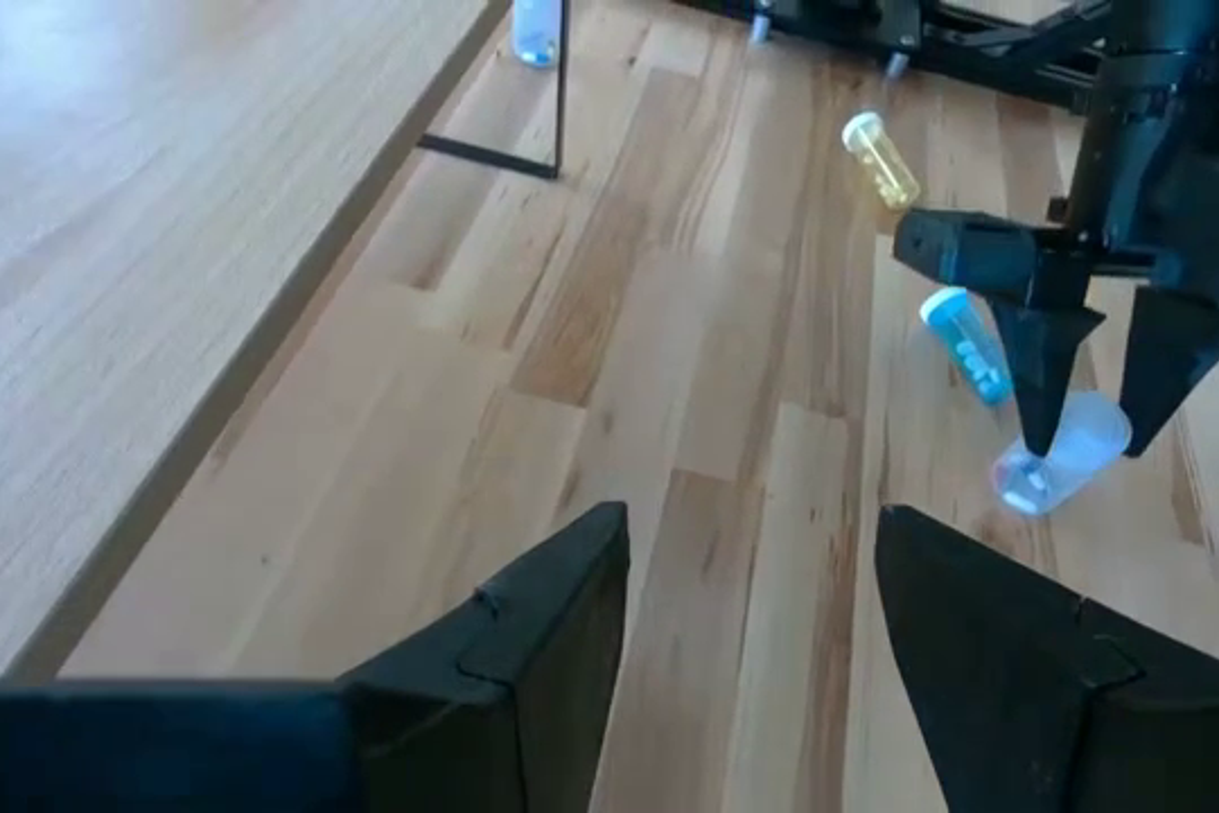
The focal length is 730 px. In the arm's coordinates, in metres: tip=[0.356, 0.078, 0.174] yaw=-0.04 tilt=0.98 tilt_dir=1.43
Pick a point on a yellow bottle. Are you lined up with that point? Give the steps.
Yellow bottle: pixel (863, 136)
Spot straight below the gripper: (646, 773)
Gap right in the picture ≈ 0.118 m
Gap up in the picture ≈ 0.370 m
Picture right, in the arm's axes = (cos(yaw), sin(yaw)) = (cos(-0.04), sin(-0.04)) = (0.999, -0.040)
Picture up, in the arm's axes = (-sin(yaw), cos(yaw)) = (0.040, 0.999)
Move = gap right × picture right + gap up × picture up = 0.118 × (0.999, -0.040) + 0.370 × (0.040, 0.999) = (0.133, 0.365) m
Goal = tip + move = (0.356, 0.078) + (0.133, 0.365) = (0.489, 0.443) m
Distance to move = √(0.133² + 0.365²) = 0.388 m
Lined up (within 0.02 m)? 0.388 ≥ 0.02, so no
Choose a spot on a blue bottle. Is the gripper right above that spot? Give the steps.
Blue bottle: pixel (949, 315)
Spot straight below the gripper: (646, 773)
Gap right in the picture ≈ 0.149 m
Gap up in the picture ≈ 0.224 m
Picture right, in the arm's axes = (cos(yaw), sin(yaw)) = (cos(-0.04), sin(-0.04)) = (0.999, -0.040)
Picture up, in the arm's axes = (-sin(yaw), cos(yaw)) = (0.040, 0.999)
Move = gap right × picture right + gap up × picture up = 0.149 × (0.999, -0.040) + 0.224 × (0.040, 0.999) = (0.158, 0.218) m
Goal = tip + move = (0.356, 0.078) + (0.158, 0.218) = (0.514, 0.296) m
Distance to move = √(0.158² + 0.218²) = 0.269 m
Lined up (within 0.02 m)? 0.269 ≥ 0.02, so no
